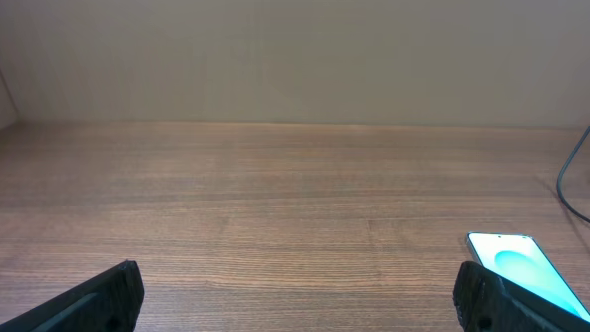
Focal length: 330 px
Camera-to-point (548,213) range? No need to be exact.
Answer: That's 39 centimeters.
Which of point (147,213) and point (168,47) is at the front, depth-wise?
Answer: Pretty sure it's point (147,213).
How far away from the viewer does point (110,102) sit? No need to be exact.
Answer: Estimated at 63 centimeters.
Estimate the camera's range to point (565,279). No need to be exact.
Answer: Close to 31 centimeters.
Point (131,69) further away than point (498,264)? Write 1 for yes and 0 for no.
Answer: 1
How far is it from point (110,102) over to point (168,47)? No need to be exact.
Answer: approx 17 centimeters
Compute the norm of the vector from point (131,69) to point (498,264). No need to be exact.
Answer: That's roughly 64 centimeters.
